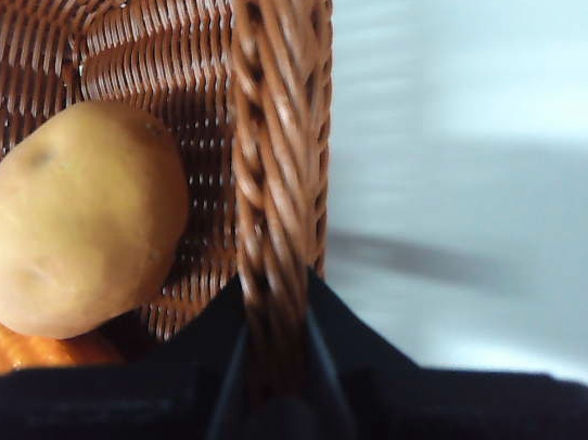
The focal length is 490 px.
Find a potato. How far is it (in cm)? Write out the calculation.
Location: (77, 218)
Edge pixels: (33, 134), (124, 312)
Span in the image = sqrt((124 - 33)^2 + (312 - 134)^2) = 200 px
Real span ≈ 7.3 cm
Distance = focal length * real span / span in the image = 490 * 7.3 / 200 = 17.9 cm
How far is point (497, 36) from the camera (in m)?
0.18
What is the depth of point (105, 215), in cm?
16.8
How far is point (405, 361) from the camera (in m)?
0.09
